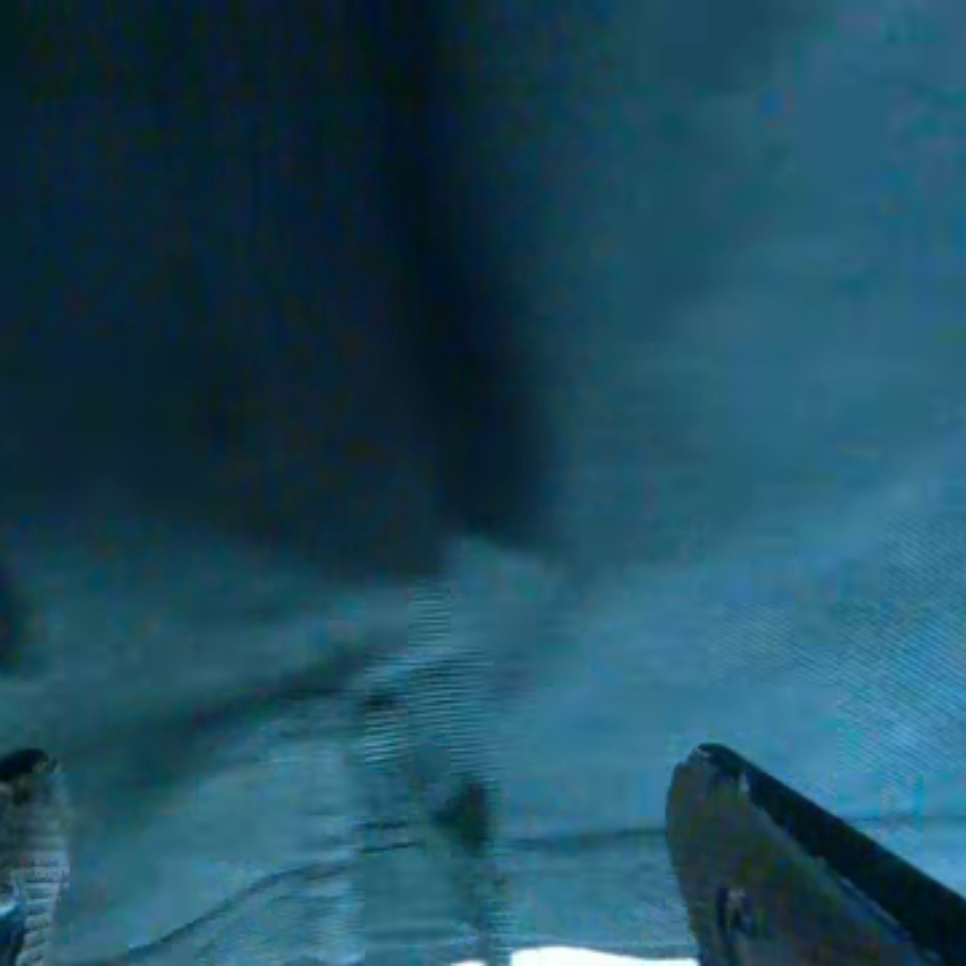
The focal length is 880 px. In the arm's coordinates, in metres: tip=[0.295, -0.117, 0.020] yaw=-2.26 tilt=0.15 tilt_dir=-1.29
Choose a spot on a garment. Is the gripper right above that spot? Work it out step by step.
Garment: at (827, 242)
Spot straight below the gripper: (346, 644)
Gap right in the picture ~ 0.062 m
Gap up in the picture ~ 0.056 m
Picture right, in the arm's axes = (cos(yaw), sin(yaw)) = (cos(-2.26), sin(-2.26)) = (-0.636, -0.772)
Picture up, in the arm's axes = (-sin(yaw), cos(yaw)) = (0.772, -0.636)
Move = gap right * picture right + gap up * picture up = 0.062 * (-0.636, -0.772) + 0.056 * (0.772, -0.636) = (0.004, -0.083) m
Goal = tip + move = (0.295, -0.117) + (0.004, -0.083) = (0.299, -0.200) m
Distance to move = sqrt(0.004**2 + (-0.083)**2) = 0.083 m
Lined up (within 0.02 m)? 0.083 >= 0.02, so no
